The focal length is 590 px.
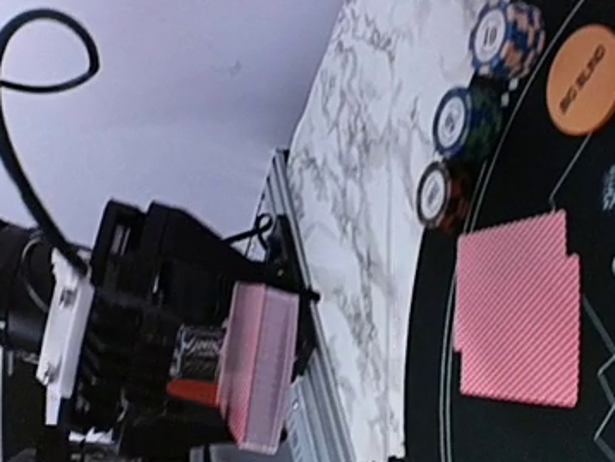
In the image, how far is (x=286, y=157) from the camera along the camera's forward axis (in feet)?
2.44

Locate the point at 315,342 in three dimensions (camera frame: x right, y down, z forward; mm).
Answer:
(6, 102, 539)

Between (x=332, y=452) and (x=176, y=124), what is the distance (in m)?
0.46

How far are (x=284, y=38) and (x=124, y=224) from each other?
489 millimetres

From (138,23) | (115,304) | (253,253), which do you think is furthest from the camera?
(253,253)

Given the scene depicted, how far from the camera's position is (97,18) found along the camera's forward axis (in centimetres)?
62.5

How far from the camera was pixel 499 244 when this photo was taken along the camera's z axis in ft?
0.93

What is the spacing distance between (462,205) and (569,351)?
112 millimetres

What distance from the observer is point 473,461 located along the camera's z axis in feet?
0.92

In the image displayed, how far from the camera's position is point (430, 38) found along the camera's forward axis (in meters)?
0.39

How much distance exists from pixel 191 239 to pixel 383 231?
0.21 m

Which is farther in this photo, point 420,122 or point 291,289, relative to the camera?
point 420,122

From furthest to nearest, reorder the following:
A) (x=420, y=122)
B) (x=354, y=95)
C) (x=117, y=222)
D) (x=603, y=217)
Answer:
1. (x=354, y=95)
2. (x=420, y=122)
3. (x=117, y=222)
4. (x=603, y=217)

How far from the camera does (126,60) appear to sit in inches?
26.32

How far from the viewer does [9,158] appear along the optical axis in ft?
0.48

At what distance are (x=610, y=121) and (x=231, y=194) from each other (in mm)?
650

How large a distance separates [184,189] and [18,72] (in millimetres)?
276

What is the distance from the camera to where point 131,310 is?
170mm

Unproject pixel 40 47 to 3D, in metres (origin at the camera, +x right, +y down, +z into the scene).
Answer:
(-0.325, -0.211, 0.638)

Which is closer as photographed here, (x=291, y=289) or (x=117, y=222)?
(x=117, y=222)

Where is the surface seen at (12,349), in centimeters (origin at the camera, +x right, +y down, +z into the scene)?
(-13.5, 5.5, 24.6)

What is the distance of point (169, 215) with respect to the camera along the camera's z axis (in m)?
0.24
